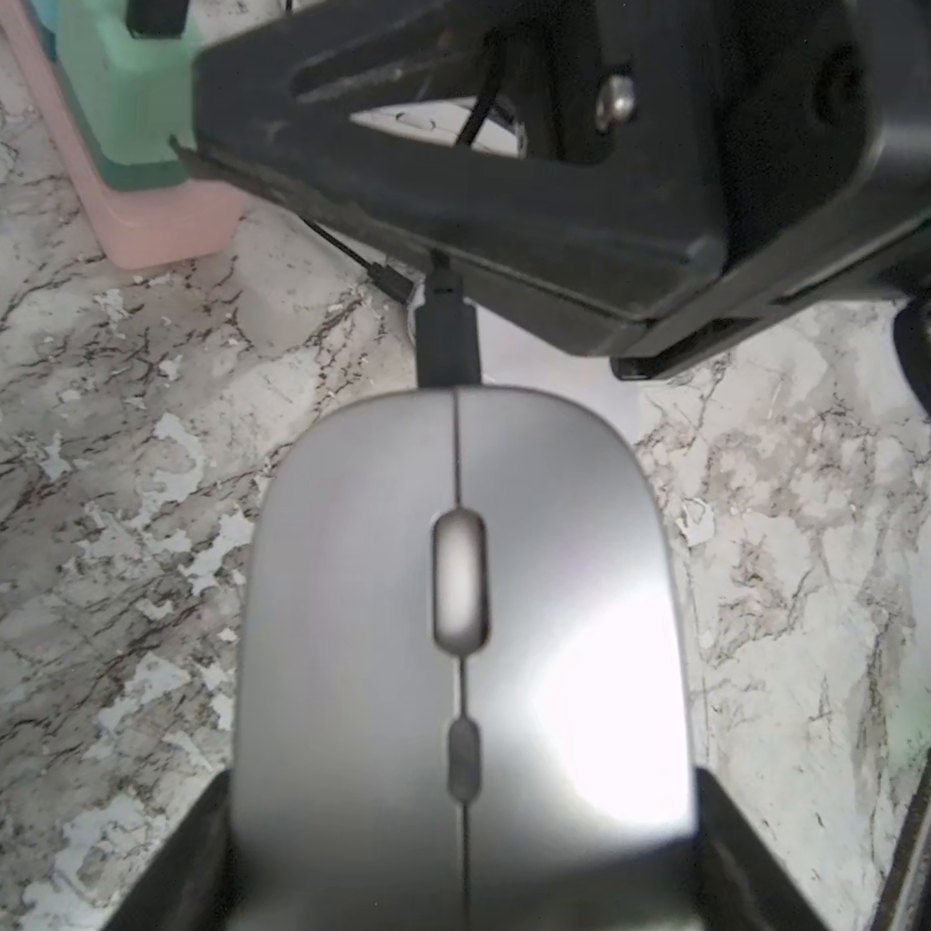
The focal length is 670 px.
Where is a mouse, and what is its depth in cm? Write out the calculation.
Location: (459, 744)
Endpoints: (237, 694), (685, 694)
Span in pixels = 685 - 237 = 448 px
True span ≈ 5.0 cm
Distance from the camera = focal length * true span / span in pixels = 670 * 5.0 / 448 = 7.5 cm
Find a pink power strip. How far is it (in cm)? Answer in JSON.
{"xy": [154, 227], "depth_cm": 20.1}
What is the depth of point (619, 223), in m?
0.093
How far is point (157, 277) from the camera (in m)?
0.223
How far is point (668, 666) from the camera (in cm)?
7.5
